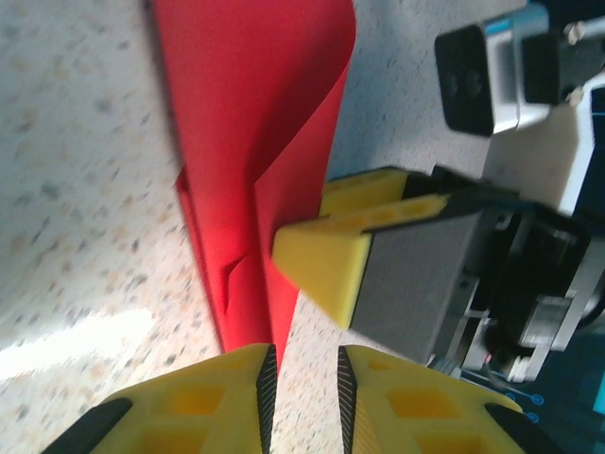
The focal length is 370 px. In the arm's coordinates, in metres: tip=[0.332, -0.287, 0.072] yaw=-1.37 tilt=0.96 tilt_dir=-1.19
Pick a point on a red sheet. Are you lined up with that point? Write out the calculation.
Red sheet: pixel (257, 68)
Where the gripper would land if it went straight down: (163, 292)
Error right in the image ≈ 0.044 m
Error up in the image ≈ 0.075 m
Image right, in the arm's axes = (cos(yaw), sin(yaw)) = (cos(-1.37), sin(-1.37)) = (0.199, -0.980)
Image up, in the arm's axes = (-sin(yaw), cos(yaw)) = (0.980, 0.199)
Move = error right × image right + error up × image up = 0.044 × (0.199, -0.980) + 0.075 × (0.980, 0.199) = (0.082, -0.028) m
Goal = tip + move = (0.332, -0.287) + (0.082, -0.028) = (0.414, -0.315) m
Length of the move = √(0.082² + (-0.028)²) = 0.087 m
Lined up (within 0.02 m)? 0.087 ≥ 0.02, so no
